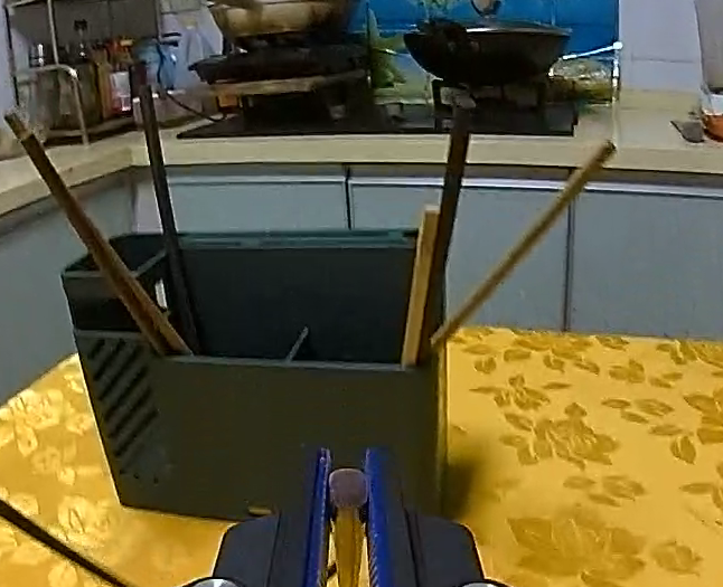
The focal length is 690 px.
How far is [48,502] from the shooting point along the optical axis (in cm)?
42.6

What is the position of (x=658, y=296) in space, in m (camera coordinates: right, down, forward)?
(0.480, 0.005, 1.043)

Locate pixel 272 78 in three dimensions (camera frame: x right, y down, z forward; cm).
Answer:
(-16.8, -41.0, 126.6)

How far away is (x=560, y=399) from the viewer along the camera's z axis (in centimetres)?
51.7

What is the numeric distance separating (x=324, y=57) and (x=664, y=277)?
739 millimetres

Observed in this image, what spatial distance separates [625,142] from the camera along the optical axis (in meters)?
1.016

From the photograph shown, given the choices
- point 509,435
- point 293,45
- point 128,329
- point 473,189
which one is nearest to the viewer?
point 128,329

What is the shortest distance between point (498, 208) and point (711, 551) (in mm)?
789

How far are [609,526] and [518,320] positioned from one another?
0.774 m

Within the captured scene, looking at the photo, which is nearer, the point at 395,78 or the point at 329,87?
the point at 329,87

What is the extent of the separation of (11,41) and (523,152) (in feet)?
3.825

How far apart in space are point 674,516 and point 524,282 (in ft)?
2.468

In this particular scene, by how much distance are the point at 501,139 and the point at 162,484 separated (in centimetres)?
83.4

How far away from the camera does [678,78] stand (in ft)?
4.603

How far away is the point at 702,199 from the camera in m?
0.966

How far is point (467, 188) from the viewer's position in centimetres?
108.5

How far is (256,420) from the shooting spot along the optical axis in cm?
37.2

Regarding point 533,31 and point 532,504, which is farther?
point 533,31

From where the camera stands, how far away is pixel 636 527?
1.221ft

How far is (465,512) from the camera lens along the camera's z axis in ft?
1.322

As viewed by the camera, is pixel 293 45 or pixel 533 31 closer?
pixel 533 31

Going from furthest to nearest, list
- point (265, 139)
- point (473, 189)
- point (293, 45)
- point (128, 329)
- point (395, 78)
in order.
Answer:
1. point (395, 78)
2. point (293, 45)
3. point (265, 139)
4. point (473, 189)
5. point (128, 329)

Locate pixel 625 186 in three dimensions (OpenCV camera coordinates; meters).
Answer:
(0.406, -0.166, 1.001)
